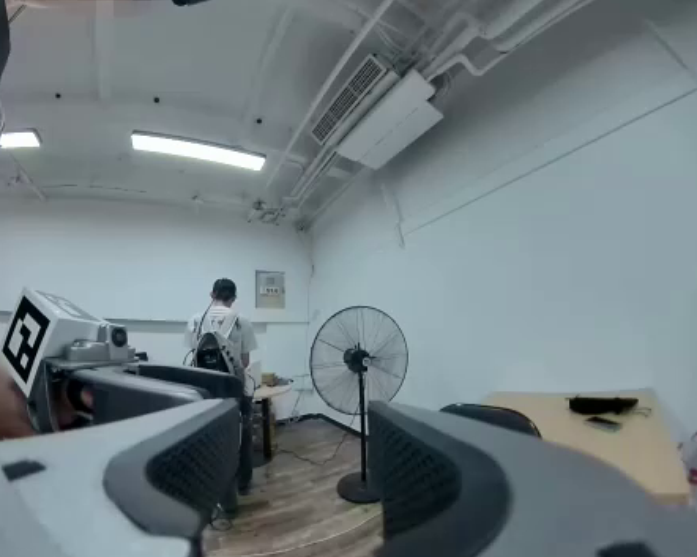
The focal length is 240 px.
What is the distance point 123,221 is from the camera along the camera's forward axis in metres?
2.341

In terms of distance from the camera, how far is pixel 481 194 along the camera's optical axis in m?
1.808

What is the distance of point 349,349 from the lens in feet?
5.733

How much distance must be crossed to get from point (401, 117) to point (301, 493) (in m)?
3.210

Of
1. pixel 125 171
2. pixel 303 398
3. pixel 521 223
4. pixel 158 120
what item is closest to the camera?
pixel 521 223

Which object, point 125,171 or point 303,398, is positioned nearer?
point 125,171

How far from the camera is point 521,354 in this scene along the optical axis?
1485 mm

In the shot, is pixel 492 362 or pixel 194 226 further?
pixel 194 226

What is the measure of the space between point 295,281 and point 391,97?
2864 mm

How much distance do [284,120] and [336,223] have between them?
5.133 ft

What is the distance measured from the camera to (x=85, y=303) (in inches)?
73.51

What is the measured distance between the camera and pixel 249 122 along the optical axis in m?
2.167

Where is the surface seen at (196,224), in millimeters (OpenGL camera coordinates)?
(-2181, 815, -2984)

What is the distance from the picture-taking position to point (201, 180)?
2.760 m

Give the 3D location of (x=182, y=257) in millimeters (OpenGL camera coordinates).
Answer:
(-2264, 309, -2773)

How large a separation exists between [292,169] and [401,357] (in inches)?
102.99

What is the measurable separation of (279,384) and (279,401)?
3.604ft

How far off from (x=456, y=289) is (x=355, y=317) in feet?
2.924

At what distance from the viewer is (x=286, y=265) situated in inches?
147.13

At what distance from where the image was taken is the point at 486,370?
5.469 ft

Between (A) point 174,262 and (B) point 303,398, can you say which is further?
(B) point 303,398

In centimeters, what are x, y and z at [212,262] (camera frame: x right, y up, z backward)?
(-192.4, 24.3, -302.7)

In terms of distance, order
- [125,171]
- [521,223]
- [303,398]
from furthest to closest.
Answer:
[303,398]
[125,171]
[521,223]
